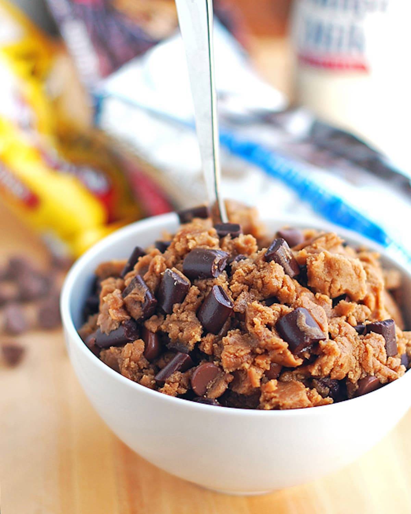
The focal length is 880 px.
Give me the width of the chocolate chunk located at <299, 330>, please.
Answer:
Just about 0.012 m.
